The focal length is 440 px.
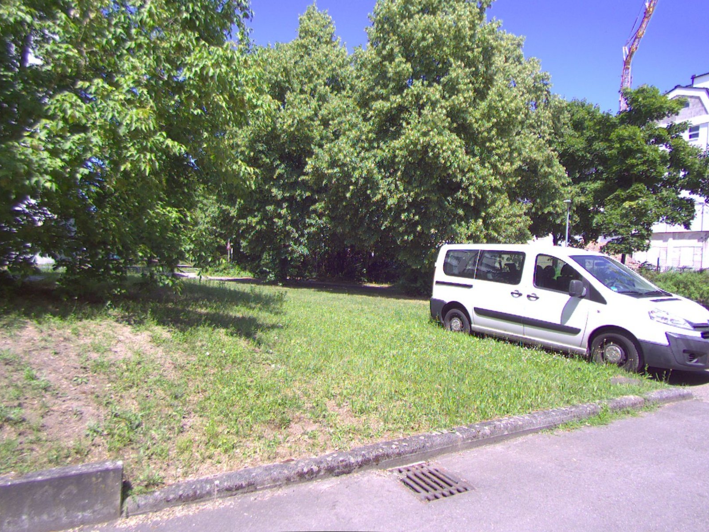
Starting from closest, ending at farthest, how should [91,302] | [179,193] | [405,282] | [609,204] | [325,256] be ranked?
[91,302] < [179,193] < [405,282] < [609,204] < [325,256]

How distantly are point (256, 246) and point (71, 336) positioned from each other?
18436mm

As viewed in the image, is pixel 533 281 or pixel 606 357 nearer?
pixel 606 357

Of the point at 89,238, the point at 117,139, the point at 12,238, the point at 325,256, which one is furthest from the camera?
the point at 325,256

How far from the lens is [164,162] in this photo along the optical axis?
22.9ft

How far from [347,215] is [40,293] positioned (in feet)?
44.6

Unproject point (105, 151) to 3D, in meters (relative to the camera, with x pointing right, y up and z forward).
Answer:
(-2.52, 1.11, 4.30)

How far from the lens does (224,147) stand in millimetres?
4682

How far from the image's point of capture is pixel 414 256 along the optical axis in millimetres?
16819

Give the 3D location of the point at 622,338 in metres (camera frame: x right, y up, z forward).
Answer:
(3.83, -1.01, 6.45)

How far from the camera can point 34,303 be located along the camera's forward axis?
4.65 m

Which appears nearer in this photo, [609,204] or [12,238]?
[12,238]

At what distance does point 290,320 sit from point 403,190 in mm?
10165

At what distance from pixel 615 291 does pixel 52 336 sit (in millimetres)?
7098

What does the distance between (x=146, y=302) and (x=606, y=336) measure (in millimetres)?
6676

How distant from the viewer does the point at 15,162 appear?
388 cm

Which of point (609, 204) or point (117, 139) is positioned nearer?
point (117, 139)

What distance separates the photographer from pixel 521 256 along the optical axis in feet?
25.8

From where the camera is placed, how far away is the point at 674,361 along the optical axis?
6007 mm

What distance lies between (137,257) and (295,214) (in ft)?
48.0

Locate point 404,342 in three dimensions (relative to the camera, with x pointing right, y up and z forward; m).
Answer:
(0.75, -1.11, 6.69)

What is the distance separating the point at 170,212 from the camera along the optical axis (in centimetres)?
622

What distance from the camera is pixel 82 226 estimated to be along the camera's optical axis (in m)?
5.77
